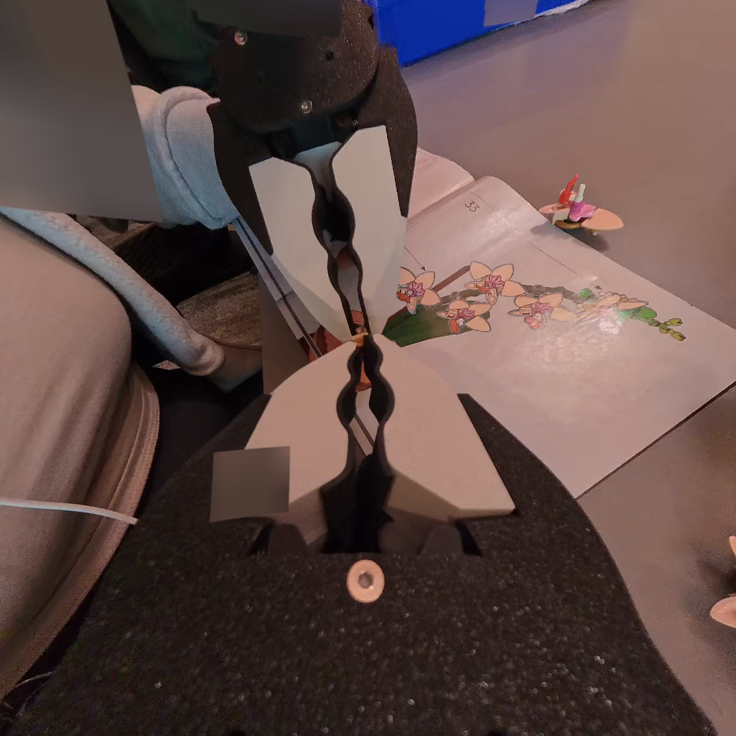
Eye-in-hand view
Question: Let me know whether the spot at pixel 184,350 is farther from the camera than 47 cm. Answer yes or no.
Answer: No

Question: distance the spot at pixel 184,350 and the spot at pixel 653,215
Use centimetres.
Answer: They're about 33.2 cm apart.

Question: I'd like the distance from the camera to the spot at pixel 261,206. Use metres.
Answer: Estimated at 0.140 m.

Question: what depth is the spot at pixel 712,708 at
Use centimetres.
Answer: Roughly 9.4 cm.

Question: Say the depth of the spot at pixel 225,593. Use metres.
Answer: I'd say 0.047 m.

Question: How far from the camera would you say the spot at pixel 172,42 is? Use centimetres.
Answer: I'd estimate 62.0 cm.

